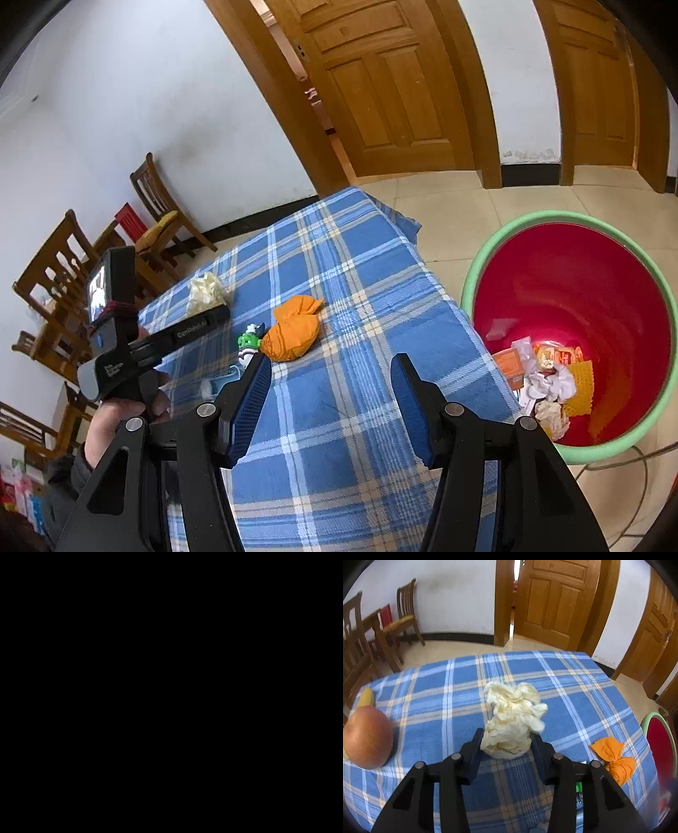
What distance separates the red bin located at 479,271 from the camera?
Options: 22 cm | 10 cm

22 cm

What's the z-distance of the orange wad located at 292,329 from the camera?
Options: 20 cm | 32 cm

20 cm

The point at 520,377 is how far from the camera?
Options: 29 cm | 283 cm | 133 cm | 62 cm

29 cm

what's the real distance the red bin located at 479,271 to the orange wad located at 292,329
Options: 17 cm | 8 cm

17 cm

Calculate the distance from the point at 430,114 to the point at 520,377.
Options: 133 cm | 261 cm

133 cm

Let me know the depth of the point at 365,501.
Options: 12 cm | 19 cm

12 cm

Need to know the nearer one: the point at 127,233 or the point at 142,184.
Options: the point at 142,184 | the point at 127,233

the point at 142,184

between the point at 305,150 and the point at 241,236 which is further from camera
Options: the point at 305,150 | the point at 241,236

the point at 241,236

